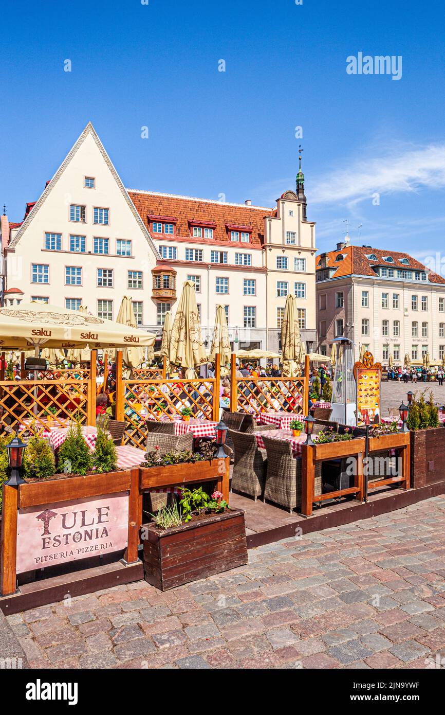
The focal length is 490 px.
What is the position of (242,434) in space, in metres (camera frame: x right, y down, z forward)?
(0.30, 1.15, 7.25)

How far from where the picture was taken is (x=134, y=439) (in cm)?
940

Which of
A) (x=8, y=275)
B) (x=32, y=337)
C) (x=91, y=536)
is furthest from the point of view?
(x=8, y=275)

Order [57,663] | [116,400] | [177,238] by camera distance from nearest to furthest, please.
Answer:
1. [57,663]
2. [116,400]
3. [177,238]

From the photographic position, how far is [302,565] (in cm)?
521

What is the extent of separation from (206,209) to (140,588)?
4073 cm

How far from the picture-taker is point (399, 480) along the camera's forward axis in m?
7.67

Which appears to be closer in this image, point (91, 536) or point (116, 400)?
point (91, 536)

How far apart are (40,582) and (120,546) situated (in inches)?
30.5

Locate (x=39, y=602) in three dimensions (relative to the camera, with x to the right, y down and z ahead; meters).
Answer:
(-1.60, 2.14, 4.26)

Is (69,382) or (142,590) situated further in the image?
(69,382)

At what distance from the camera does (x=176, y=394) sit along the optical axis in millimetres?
11117

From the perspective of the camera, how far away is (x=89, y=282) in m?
34.9

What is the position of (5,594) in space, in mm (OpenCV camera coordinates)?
(-1852, 2023, 4164)

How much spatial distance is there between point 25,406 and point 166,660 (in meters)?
5.88

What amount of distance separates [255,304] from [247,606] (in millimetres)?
37410

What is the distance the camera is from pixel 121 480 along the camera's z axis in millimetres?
4754

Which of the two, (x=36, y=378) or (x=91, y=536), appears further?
(x=36, y=378)

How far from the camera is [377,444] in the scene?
23.6 feet

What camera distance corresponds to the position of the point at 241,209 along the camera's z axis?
1730 inches

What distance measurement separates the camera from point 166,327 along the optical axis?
52.7 feet

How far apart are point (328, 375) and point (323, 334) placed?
2901cm

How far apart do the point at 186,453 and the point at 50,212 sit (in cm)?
3253
